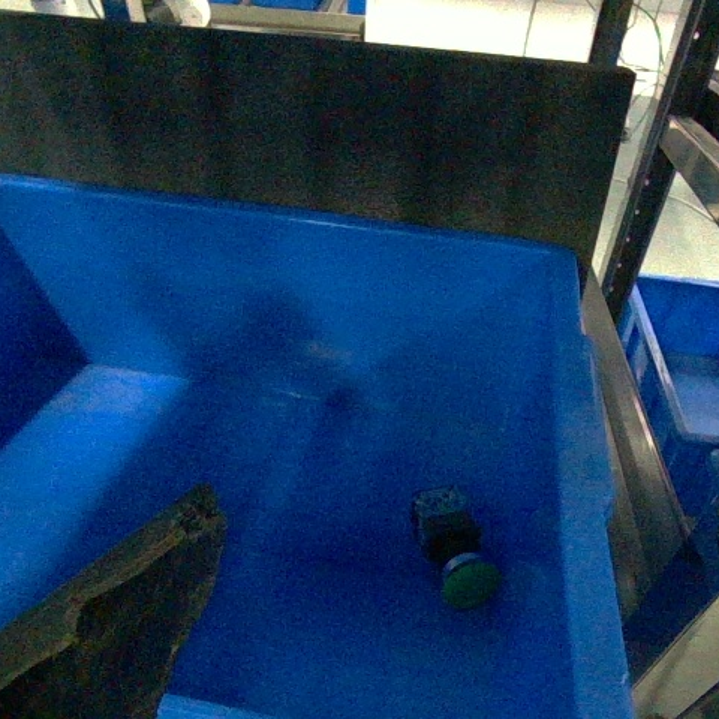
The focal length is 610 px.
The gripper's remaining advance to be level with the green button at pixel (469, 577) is 6.7 in.
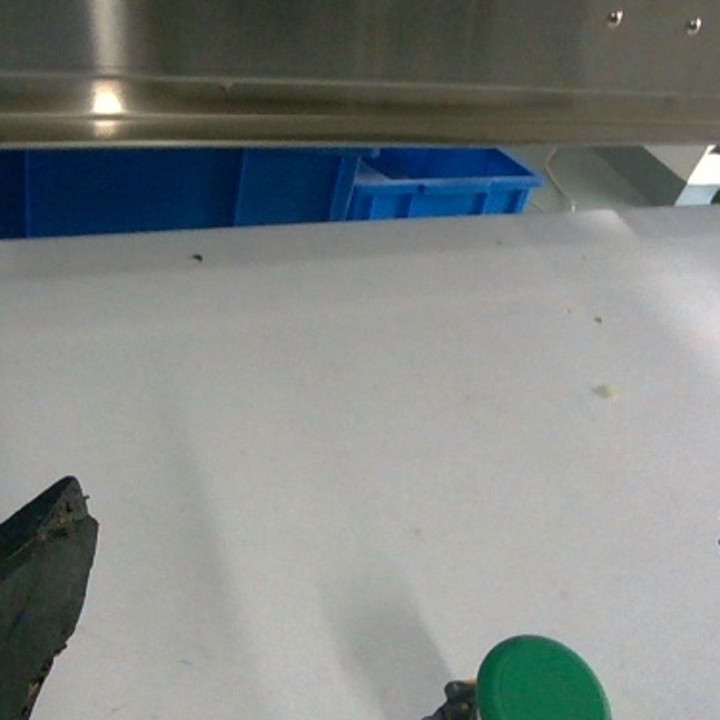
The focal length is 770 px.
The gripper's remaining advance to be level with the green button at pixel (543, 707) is 1.8 in.
